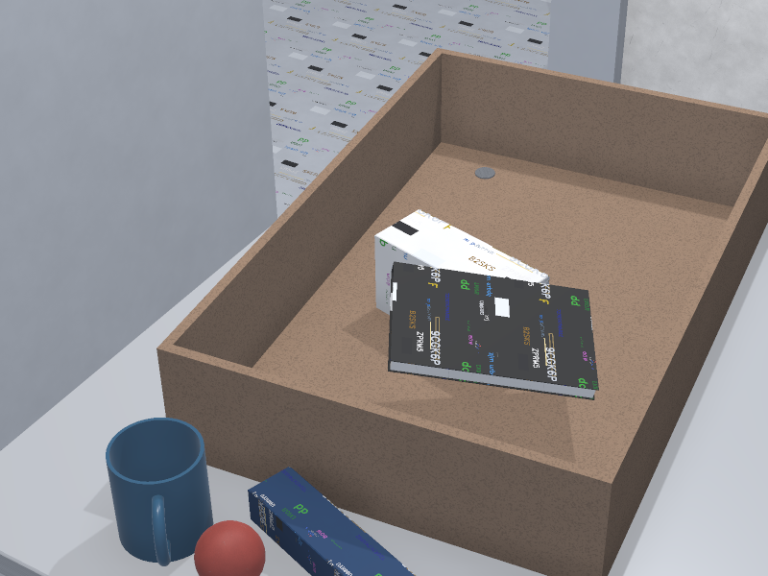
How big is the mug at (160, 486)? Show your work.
True size ≈ 11.9 cm
Endpoints: (149, 418), (173, 561)
Size in the image = √((173 - 149)² + (561 - 418)²) = 145 px
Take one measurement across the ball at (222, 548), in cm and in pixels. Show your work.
True size ≈ 5.4 cm
Endpoints: (195, 548), (264, 548)
Size in the image = 264 - 195 = 69 px
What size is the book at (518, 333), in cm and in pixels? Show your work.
True size ≈ 18.2 cm
Endpoints: (389, 316), (593, 344)
Size in the image = √((593 - 389)² + (344 - 316)²) = 206 px
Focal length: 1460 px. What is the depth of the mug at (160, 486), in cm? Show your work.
Depth = focal length × true size / size in the image = 1460 × 11.9 / 145 = 119.8 cm
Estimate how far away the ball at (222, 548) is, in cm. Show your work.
Depth = focal length × true size / size in the image = 1460 × 5.4 / 69 = 114.3 cm
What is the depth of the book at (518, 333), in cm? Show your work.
Depth = focal length × true size / size in the image = 1460 × 18.2 / 206 = 129.0 cm
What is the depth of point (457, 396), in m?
1.358
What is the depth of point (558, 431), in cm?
131.7
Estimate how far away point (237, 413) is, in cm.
123.6
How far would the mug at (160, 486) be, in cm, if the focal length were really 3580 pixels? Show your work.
Depth = focal length × true size / size in the image = 3580 × 11.9 / 145 = 293.8 cm
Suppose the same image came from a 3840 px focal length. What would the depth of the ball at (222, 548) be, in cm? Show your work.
Depth = focal length × true size / size in the image = 3840 × 5.4 / 69 = 300.5 cm
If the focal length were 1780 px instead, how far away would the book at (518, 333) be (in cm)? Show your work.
Depth = focal length × true size / size in the image = 1780 × 18.2 / 206 = 157.3 cm
